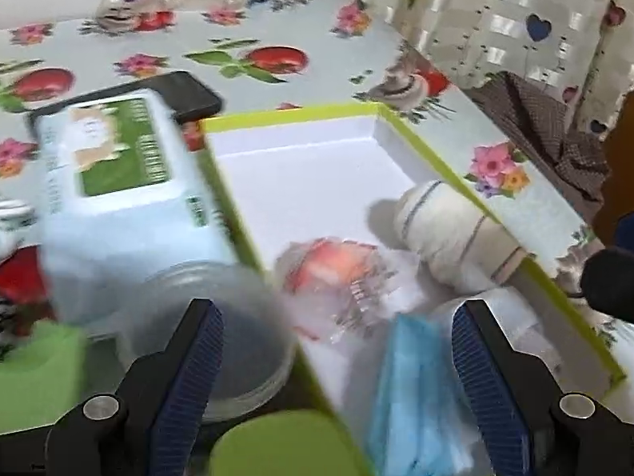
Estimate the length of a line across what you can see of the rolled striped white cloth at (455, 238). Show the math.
Physical size: about 4.7 cm
Edges: (428, 271), (480, 208)
Size in the image = sqrt((480 - 428)^2 + (271 - 208)^2) = 82 px
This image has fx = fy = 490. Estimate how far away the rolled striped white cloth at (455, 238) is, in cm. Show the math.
Distance = focal length * physical size / size in the image = 490 * 4.7 / 82 = 28.1 cm
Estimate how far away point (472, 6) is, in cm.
75.6
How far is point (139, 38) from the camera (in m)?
0.512
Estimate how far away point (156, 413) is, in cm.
7.5
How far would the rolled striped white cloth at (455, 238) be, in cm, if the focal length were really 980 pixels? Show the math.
Distance = focal length * physical size / size in the image = 980 * 4.7 / 82 = 56.2 cm
